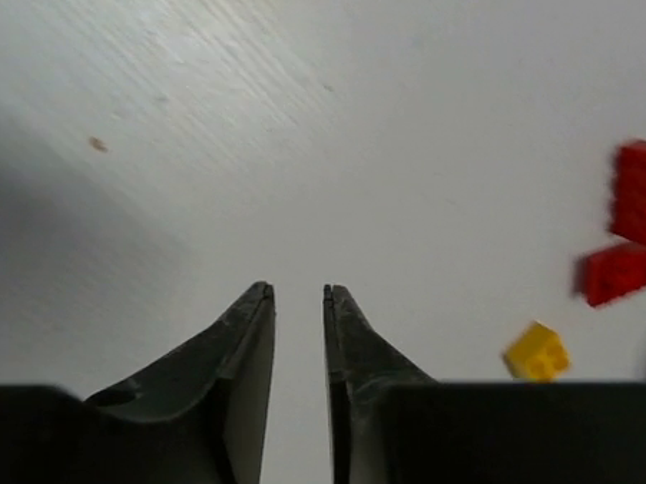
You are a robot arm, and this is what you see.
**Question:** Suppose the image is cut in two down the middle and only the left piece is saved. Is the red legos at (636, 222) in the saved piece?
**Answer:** No

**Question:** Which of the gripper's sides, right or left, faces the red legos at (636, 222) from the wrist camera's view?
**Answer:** Right

